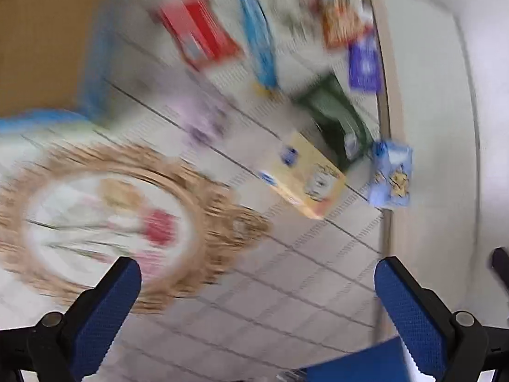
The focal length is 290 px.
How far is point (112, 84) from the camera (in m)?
0.307
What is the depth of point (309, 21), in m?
0.385
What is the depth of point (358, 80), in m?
0.404
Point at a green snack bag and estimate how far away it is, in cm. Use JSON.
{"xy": [346, 134], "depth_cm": 36.4}
